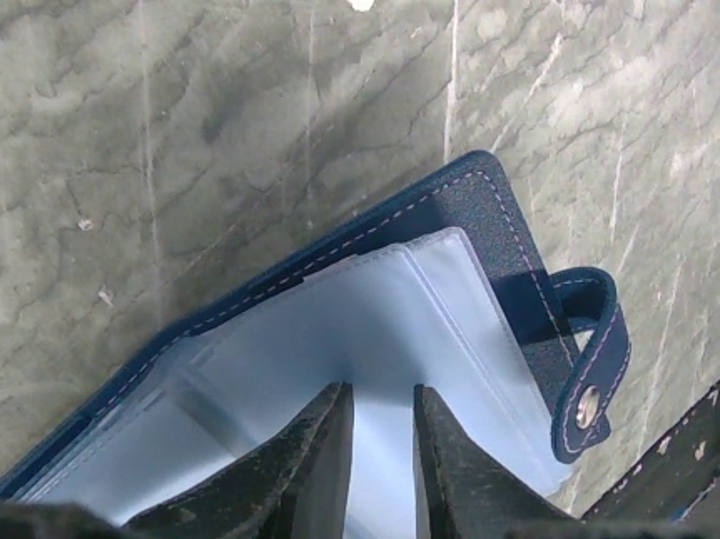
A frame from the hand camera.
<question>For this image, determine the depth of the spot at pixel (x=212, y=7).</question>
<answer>0.132 m</answer>
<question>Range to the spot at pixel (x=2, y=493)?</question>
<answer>0.129 m</answer>
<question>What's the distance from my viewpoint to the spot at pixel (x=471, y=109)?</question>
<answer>0.174 m</answer>
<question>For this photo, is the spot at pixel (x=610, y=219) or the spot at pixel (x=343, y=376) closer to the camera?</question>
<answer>the spot at pixel (x=343, y=376)</answer>
